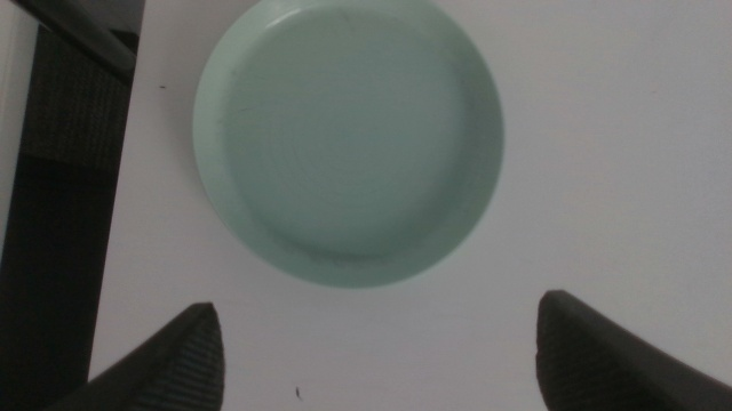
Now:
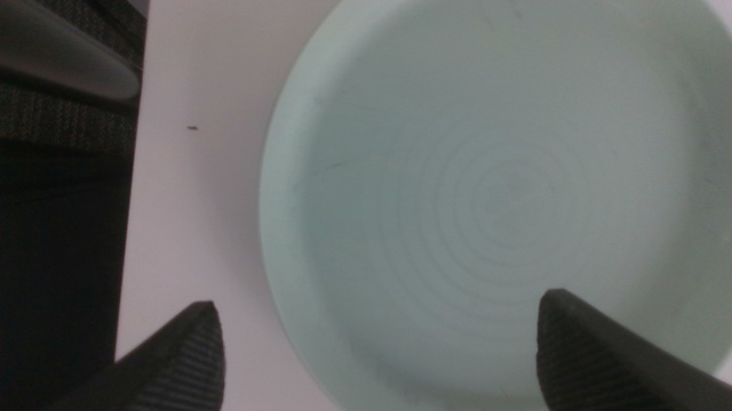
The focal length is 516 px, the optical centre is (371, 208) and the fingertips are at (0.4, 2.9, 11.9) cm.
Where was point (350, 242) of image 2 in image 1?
[253, 157]
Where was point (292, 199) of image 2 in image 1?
[216, 128]
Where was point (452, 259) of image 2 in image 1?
[314, 168]
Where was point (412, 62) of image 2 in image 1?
[290, 53]
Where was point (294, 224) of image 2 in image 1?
[218, 143]
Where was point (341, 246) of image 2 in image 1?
[247, 159]
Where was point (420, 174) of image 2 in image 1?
[295, 117]
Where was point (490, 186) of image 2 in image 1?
[337, 125]
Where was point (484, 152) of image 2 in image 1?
[333, 105]
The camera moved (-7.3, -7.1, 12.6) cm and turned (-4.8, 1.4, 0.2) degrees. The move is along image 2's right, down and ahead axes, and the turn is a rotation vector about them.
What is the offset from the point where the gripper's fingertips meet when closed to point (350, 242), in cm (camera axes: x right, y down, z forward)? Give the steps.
Same point in image 1: (253, 157)
Lens distortion: small
Without the rotation = (253, 157) rotated by (4.8, -1.4, -0.2) degrees = (238, 113)
Shift in y = 113 - 242 = -129 px
Pixels from centre = 113 - 208 = -95 px
Depth = (focal length * move down - pixels from centre * move ahead) / shift = (516 * (-7.1) - (-95) * 12.6) / (-129) = (-3663.6 - (-1197)) / (-129) = -2466.6 / (-129) = 19.1 cm
Right of the camera = (x - centre x) * depth / focal length = (350 - 371) * 19.1 / 516 = -0.8 cm
Down from the camera = (y - centre y) * depth / focal length = (242 - 208) * 19.1 / 516 = 1.3 cm
Offset = (right, down, depth) - fingertips = (-0.8, 1.3, 19.1) - (0.4, 2.9, 11.9) = (-1.2, -1.6, 7.2) cm
Is that point where the fingertips would close? no
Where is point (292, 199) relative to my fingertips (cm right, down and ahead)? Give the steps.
Same point in image 1: (216, 128)
Lens distortion: small
Without the rotation = (216, 128) rotated by (4.8, -1.4, -0.2) degrees = (199, 83)
Shift in y = 83 - 199 = -116 px
Pixels from centre = 83 - 208 = -125 px
Depth = (focal length * move down - pixels from centre * move ahead) / shift = (516 * (-7.1) - (-125) * 12.6) / (-116) = (-3663.6 - (-1575)) / (-116) = -2088.6 / (-116) = 18.0 cm
Right of the camera = (x - centre x) * depth / focal length = (292 - 371) * 18.0 / 516 = -2.8 cm
Down from the camera = (y - centre y) * depth / focal length = (199 - 208) * 18.0 / 516 = -0.3 cm
Offset = (right, down, depth) - fingertips = (-2.8, -0.3, 18.0) - (0.4, 2.9, 11.9) = (-3.2, -3.2, 6.1) cm
Is that point where the fingertips would close? no
